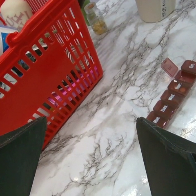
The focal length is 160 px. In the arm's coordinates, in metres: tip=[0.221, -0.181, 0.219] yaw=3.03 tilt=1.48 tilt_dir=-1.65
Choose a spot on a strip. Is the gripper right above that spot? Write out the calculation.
Strip: pixel (174, 96)
Going straight down, the gripper lands at: (136, 165)
Gap right in the picture ≈ 0.099 m
Gap up in the picture ≈ 0.117 m
Picture right, in the arm's axes = (cos(yaw), sin(yaw)) = (cos(3.03), sin(3.03)) = (-0.994, 0.111)
Picture up, in the arm's axes = (-sin(yaw), cos(yaw)) = (-0.111, -0.994)
Move = gap right × picture right + gap up × picture up = 0.099 × (-0.994, 0.111) + 0.117 × (-0.111, -0.994) = (-0.111, -0.105) m
Target = tip + move = (0.221, -0.181) + (-0.111, -0.105) = (0.110, -0.286) m
Length of the move = √((-0.111)² + (-0.105)²) = 0.153 m
Lined up (within 0.02 m)? 0.153 ≥ 0.02, so no
